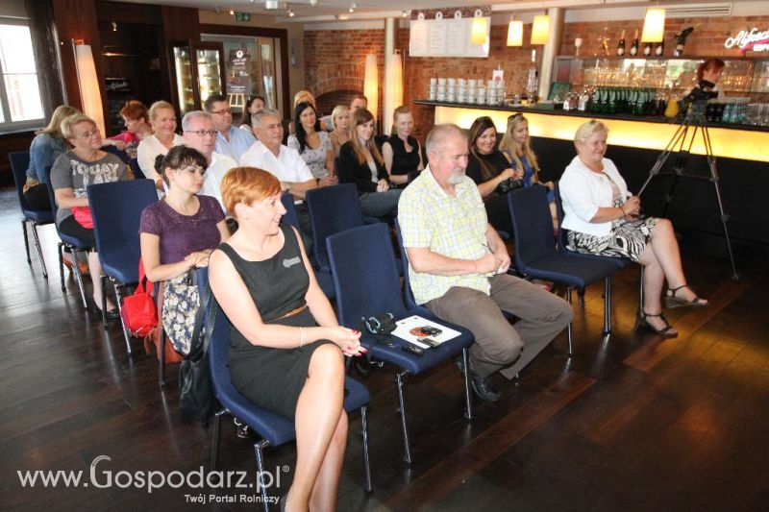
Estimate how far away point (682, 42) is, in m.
6.422
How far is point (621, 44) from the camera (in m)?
6.996
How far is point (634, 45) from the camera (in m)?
6.812
